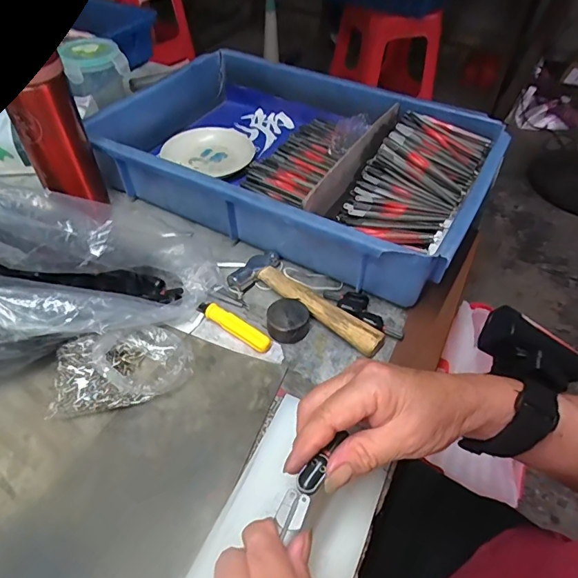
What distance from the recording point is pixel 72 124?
444mm

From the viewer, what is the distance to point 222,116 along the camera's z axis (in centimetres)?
69.3

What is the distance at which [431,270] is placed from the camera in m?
0.388

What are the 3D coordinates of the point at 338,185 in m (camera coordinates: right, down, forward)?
(0.053, -0.110, 0.478)

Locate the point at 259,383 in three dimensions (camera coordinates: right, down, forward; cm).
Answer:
(-2.5, 8.0, 38.0)

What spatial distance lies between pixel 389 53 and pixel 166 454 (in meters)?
1.945

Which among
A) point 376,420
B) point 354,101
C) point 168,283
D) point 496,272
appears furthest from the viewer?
point 496,272

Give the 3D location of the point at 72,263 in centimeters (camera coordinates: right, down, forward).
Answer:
(-19.4, -2.3, 40.0)

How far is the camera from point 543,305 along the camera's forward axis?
52.59 inches

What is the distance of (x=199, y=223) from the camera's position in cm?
51.2

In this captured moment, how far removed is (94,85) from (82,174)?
20.3cm

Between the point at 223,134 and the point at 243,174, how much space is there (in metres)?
0.104

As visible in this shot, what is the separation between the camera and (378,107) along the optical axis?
60.3 centimetres

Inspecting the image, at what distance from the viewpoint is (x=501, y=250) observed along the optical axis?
1518 mm

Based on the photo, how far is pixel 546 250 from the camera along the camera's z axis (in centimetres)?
152.2

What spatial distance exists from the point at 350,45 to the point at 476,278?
1.172m

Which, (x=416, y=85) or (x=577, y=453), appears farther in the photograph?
(x=416, y=85)

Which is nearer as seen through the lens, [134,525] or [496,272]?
[134,525]

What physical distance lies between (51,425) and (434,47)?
2.123 m

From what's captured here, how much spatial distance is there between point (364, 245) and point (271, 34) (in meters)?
2.173

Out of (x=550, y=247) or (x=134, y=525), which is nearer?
(x=134, y=525)

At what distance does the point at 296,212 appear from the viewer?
407 millimetres

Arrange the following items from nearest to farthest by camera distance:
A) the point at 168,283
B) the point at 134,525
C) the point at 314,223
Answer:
the point at 134,525
the point at 314,223
the point at 168,283
